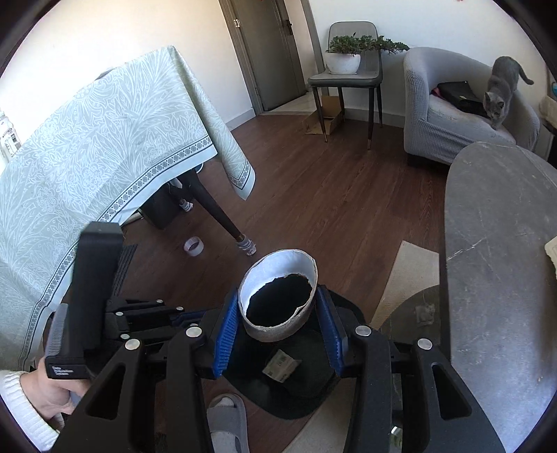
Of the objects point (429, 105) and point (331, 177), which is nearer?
point (429, 105)

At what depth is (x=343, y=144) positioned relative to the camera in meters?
1.20

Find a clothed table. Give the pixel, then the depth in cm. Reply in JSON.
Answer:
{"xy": [104, 146], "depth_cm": 26.7}

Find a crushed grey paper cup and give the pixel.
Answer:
[278,299]

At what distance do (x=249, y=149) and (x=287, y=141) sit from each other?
0.27 meters

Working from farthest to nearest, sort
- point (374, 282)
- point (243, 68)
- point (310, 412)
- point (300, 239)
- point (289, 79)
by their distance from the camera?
point (289, 79) > point (243, 68) > point (300, 239) > point (374, 282) > point (310, 412)

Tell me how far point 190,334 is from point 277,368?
0.50 meters

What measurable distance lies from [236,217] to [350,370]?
0.94 meters

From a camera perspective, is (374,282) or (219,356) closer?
(219,356)

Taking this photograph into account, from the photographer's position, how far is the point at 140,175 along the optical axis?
0.35m

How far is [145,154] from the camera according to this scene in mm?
345

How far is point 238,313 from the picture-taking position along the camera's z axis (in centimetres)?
10.7

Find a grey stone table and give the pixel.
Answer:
(497,251)

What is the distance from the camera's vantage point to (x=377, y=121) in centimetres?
133.5

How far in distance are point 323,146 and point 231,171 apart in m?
0.93

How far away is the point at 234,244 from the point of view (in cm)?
85.3

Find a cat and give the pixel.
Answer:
(501,91)

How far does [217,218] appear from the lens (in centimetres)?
65.6

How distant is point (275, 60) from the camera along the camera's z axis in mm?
1777

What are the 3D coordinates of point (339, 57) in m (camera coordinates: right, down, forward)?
(0.345, -0.992, 0.852)

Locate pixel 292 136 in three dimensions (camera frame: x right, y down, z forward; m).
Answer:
(0.109, -0.713, 1.431)
